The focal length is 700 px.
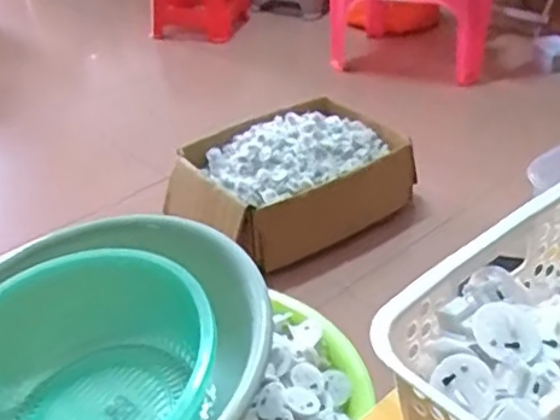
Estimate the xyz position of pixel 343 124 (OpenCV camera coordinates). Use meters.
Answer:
(0.150, -0.201, 1.658)

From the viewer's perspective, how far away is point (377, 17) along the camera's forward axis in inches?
107.28

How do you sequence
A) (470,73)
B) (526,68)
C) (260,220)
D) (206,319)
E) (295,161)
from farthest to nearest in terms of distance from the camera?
(526,68), (470,73), (295,161), (260,220), (206,319)

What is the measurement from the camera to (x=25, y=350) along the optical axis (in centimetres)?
63.3

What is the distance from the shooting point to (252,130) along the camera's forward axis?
1.655 meters

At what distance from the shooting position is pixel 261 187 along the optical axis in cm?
147.7

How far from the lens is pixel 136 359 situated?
0.640 metres

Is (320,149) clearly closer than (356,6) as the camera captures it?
Yes

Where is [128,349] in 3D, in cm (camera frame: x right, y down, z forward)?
(-14.0, 12.9, 64.3)

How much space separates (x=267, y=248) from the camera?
54.61 inches

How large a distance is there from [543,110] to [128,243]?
1636mm

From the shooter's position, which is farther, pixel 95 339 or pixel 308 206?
pixel 308 206

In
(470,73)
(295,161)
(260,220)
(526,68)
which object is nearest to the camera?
(260,220)

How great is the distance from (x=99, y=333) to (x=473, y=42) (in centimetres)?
187.4

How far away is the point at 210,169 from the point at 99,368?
99.0 centimetres

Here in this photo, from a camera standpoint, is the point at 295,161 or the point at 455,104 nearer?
the point at 295,161

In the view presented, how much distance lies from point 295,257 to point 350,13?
1589mm

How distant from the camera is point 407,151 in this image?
1557mm

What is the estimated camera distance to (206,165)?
1653 millimetres

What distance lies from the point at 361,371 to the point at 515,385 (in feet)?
1.161

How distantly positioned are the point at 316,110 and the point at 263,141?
0.515ft

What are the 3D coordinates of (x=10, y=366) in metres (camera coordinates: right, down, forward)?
(-0.246, 0.142, 0.629)

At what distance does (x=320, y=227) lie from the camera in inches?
57.29
